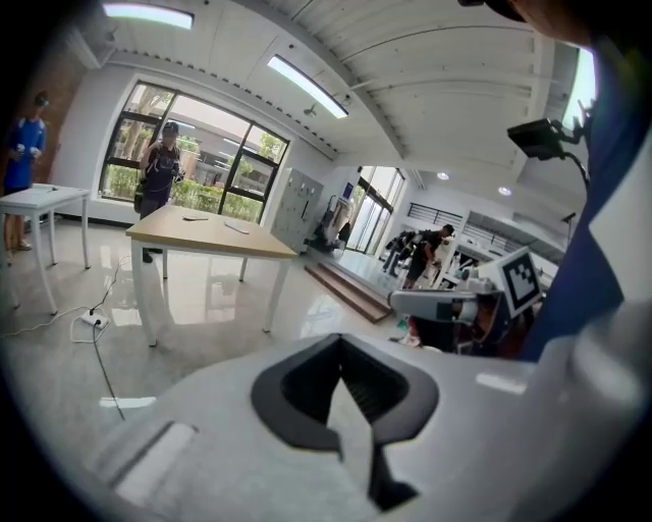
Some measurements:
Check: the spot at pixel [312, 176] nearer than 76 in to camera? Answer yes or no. no
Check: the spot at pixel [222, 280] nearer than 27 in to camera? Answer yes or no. no
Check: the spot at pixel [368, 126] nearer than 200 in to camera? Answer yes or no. yes
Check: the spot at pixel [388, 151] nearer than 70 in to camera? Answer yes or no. no
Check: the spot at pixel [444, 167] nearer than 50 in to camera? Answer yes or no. no
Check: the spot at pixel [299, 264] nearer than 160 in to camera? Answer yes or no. yes
